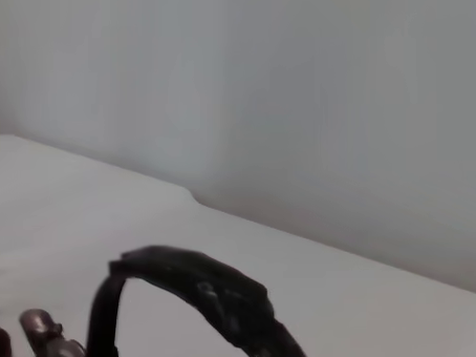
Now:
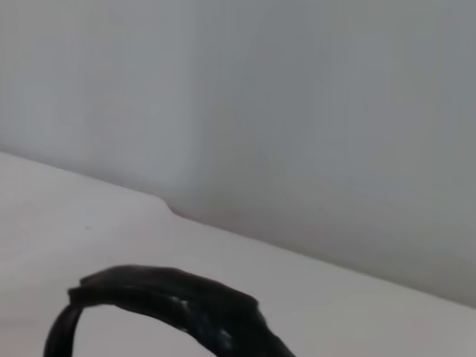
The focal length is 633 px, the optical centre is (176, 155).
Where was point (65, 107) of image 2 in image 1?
[92, 97]
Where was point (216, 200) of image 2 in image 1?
[240, 189]
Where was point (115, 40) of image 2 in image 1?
[142, 32]
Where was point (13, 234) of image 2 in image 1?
[42, 221]
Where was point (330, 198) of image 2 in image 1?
[353, 190]
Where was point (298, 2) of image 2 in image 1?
out of view
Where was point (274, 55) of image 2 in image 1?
[299, 47]
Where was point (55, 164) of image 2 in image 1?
[81, 153]
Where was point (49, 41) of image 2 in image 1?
[77, 32]
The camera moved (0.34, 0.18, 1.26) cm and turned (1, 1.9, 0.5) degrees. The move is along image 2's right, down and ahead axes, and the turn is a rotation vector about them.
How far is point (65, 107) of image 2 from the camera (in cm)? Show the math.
In image 1: (92, 97)
Lens distortion: small
Corrected for the turn = (92, 97) rotated by (-1, -1.9, -0.5) degrees = (70, 109)
Parallax in x = 70 − 65 = 5 px, too small to triangulate
Depth by eye ≈ 79.9 cm
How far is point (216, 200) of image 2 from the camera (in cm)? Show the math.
In image 1: (240, 189)
Lens distortion: small
Corrected for the turn = (240, 189) rotated by (-1, -1.9, -0.5) degrees = (219, 200)
Parallax in x = 219 − 216 = 3 px, too small to triangulate
Depth by eye ≈ 66.0 cm
